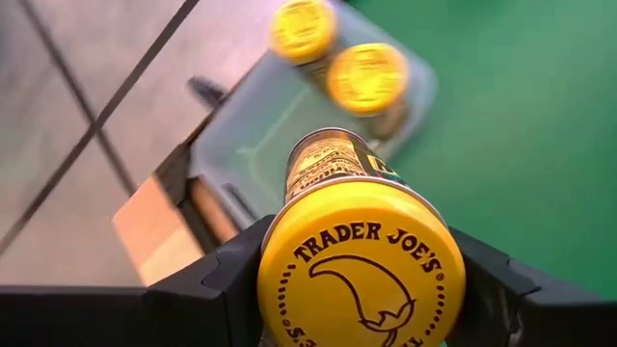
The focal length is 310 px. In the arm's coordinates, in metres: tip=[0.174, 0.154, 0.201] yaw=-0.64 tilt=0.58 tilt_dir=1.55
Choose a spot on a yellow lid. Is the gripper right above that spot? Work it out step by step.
Yellow lid: at (361, 279)
Going straight down, the gripper lands at: (340, 231)
Offset right in the picture ~ 0.015 m
Offset up in the picture ~ -0.009 m
Picture right, in the arm's axes = (cos(yaw), sin(yaw)) = (cos(-0.64), sin(-0.64)) = (0.802, -0.597)
Picture up, in the arm's axes = (-sin(yaw), cos(yaw)) = (0.597, 0.802)
Move = offset right * picture right + offset up * picture up = 0.015 * (0.802, -0.597) + (-0.009) * (0.597, 0.802) = (0.007, -0.016) m
Goal = tip + move = (0.174, 0.154) + (0.007, -0.016) = (0.181, 0.138) m
Length of the move = sqrt(0.007**2 + (-0.016)**2) = 0.017 m
Lined up (within 0.02 m)? 0.017 < 0.02, so yes
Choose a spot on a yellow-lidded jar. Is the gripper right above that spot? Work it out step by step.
Yellow-lidded jar: at (369, 72)
Going straight down, the gripper lands at: (340, 231)
Offset right in the picture ~ -0.005 m (as if seen from straight overhead; perspective puts the point's pixel right of the landing spot)
Offset up in the picture ~ 0.101 m
Picture right, in the arm's axes = (cos(yaw), sin(yaw)) = (cos(-0.64), sin(-0.64)) = (0.802, -0.597)
Picture up, in the arm's axes = (-sin(yaw), cos(yaw)) = (0.597, 0.802)
Move = offset right * picture right + offset up * picture up = -0.005 * (0.802, -0.597) + 0.101 * (0.597, 0.802) = (0.056, 0.084) m
Goal = tip + move = (0.174, 0.154) + (0.056, 0.084) = (0.230, 0.238) m
Length of the move = sqrt(0.056**2 + 0.084**2) = 0.101 m
Lined up (within 0.02 m)? 0.101 >= 0.02, so no
